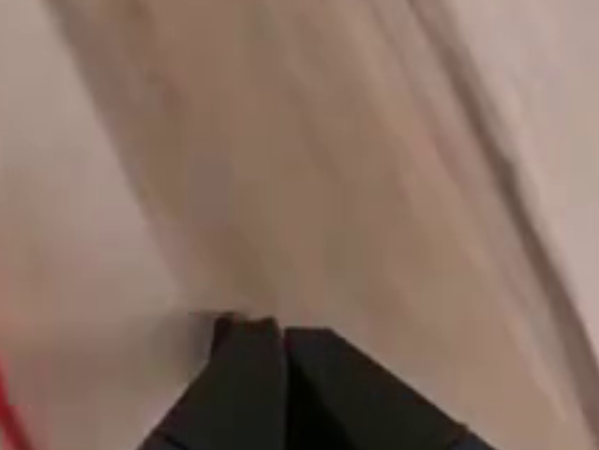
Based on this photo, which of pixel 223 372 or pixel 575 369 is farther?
pixel 575 369

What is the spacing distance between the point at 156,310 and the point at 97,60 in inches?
1.24

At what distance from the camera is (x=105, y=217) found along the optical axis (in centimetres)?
10.9

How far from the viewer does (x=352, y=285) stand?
0.116 m

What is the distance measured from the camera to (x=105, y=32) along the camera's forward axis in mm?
104

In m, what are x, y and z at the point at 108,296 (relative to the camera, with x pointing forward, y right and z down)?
(0.112, -0.024, 0.009)

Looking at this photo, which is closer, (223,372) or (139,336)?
(223,372)

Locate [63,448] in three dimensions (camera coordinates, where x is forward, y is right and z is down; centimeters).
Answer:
(11.7, -3.1, 2.9)

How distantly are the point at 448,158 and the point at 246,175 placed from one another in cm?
2.5

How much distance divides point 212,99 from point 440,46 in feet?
0.091

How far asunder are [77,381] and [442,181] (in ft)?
0.170

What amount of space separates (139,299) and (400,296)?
0.033m

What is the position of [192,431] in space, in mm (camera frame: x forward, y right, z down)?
(75, -9, 17)

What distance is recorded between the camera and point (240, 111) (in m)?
0.108

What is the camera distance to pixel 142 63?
0.105 m

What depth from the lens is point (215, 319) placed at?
0.115m

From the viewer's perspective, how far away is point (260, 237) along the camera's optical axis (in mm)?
113

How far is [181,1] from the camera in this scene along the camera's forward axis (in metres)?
0.104

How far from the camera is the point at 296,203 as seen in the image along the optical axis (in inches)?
4.42

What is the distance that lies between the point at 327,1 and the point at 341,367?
43mm
